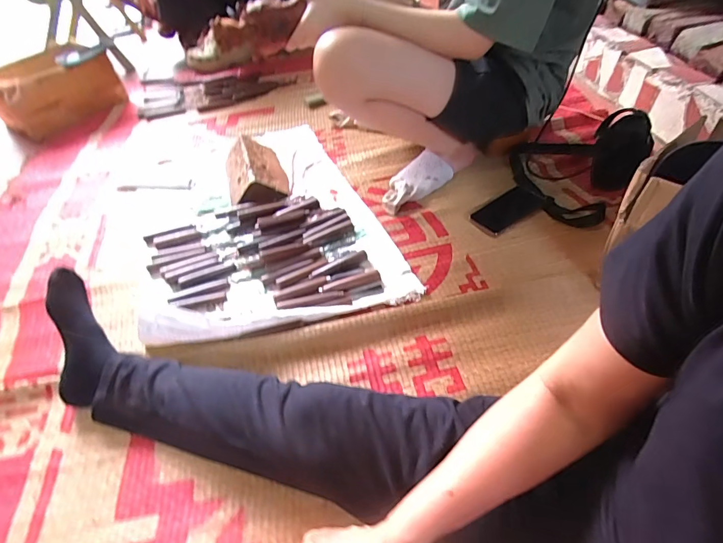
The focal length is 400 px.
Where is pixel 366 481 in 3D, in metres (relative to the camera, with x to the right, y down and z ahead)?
(0.005, 0.228, 0.435)

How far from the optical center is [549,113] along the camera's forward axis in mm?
843

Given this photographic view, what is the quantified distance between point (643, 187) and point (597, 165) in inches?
11.85

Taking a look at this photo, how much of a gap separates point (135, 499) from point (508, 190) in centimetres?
85.3

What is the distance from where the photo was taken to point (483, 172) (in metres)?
0.933

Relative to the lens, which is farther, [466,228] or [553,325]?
[466,228]

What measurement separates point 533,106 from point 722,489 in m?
0.752

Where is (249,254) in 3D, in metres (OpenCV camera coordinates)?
(-0.220, -0.034, 0.788)

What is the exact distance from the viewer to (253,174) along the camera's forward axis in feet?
2.839

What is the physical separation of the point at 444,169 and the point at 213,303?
568 mm

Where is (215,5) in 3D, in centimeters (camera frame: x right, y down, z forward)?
(-45.8, -83.4, 125.8)

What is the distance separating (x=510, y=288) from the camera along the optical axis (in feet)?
2.285

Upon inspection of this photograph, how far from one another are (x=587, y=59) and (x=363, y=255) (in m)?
0.910

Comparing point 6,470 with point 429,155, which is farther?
point 429,155

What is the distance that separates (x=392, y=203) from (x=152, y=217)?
526 mm

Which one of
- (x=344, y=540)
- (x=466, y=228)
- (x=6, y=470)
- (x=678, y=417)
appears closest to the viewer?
(x=678, y=417)

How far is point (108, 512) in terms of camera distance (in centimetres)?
51.1

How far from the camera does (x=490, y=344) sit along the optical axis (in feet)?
2.087

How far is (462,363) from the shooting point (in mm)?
620

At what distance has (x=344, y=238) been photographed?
0.811m

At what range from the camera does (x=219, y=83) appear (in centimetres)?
124.8

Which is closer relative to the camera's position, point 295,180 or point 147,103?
point 295,180

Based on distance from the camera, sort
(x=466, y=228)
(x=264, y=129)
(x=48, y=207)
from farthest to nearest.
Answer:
(x=264, y=129)
(x=48, y=207)
(x=466, y=228)
